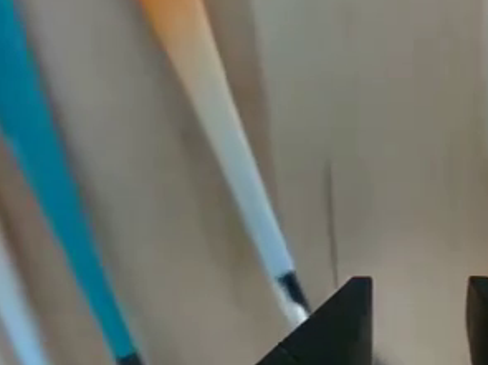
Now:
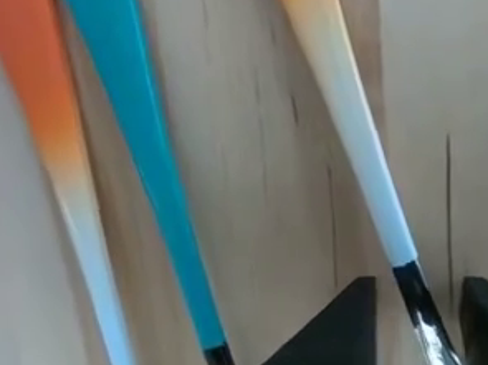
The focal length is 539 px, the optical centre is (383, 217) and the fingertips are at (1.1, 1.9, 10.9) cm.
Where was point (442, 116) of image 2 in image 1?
[322, 148]
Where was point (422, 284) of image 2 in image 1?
[298, 292]
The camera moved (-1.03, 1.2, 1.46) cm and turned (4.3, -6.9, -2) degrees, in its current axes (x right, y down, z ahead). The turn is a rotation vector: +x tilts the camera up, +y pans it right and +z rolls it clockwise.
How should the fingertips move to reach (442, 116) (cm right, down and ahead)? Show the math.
Match in image 1: (322, 148)
Lens distortion: small
With the camera's turn undone = (322, 148) rotated by (-4.3, 6.9, 2) degrees = (389, 188)
Disparity in y = 188 − 116 = 72 px
Pixels from centre = 188 − 217 = -29 px
Depth = (focal length × move down − pixels from centre × move ahead) / disparity = (539 × 1.2 − (-29) × 1.46) / 72 = (646.8 − (-42.34)) / 72 = 689.14 / 72 = 9.6 cm
Right of the camera = (x − centre x) × depth / focal length = (442 − 383) × 9.6 / 539 = 1.1 cm
Down from the camera = (y − centre y) × depth / focal length = (116 − 217) × 9.6 / 539 = -1.8 cm
Offset = (right, down, depth) − fingertips = (1.1, -1.8, 9.6) − (1.1, 1.9, 10.9) = (0.0, -3.7, -1.3) cm
Between the fingers? no
